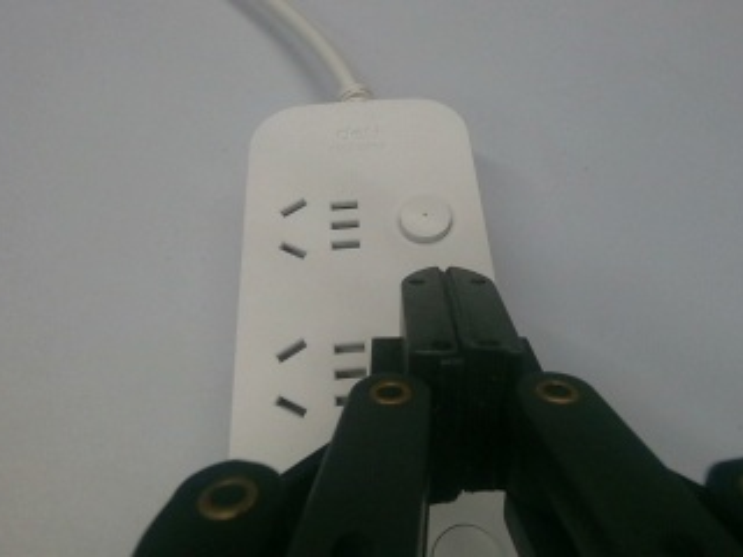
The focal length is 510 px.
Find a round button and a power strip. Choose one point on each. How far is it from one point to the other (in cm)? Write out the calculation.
Round button: at (426, 212), depth: about 13.8 cm
Power strip: at (363, 205), depth: about 14.1 cm
Difference in the image plane: about 1.7 cm
Depth difference = 14.1 - 13.8 = 0.3 cm
Distance = sqrt(difference in the image plane^2 + depth difference^2) = sqrt(1.7^2 + 0.3^2) = 1.7 cm
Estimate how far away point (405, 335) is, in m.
0.084
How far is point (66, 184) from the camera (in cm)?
18.3
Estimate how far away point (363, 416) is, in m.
0.066
